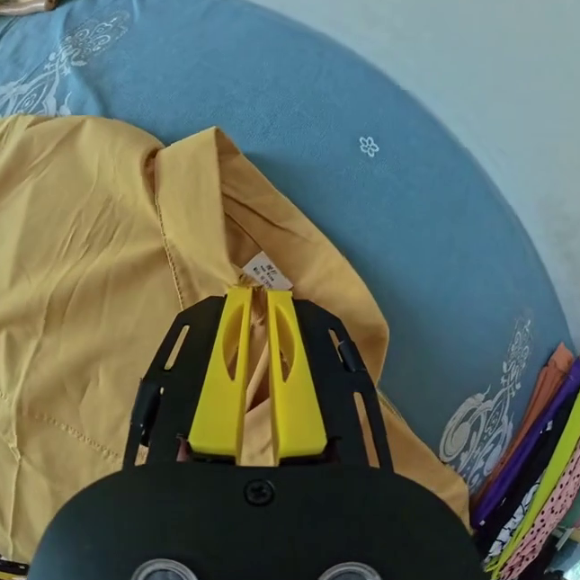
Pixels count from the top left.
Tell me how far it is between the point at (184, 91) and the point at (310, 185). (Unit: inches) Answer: I'd say 6.8 in.
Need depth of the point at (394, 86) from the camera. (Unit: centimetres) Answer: Depth: 27.3 cm.
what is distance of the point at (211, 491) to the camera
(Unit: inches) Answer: Looks like 1.6 in.
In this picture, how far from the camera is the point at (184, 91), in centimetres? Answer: Somewhere near 20.6 cm.
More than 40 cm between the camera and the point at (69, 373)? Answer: No.
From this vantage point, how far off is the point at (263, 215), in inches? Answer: 8.4 in from the camera.
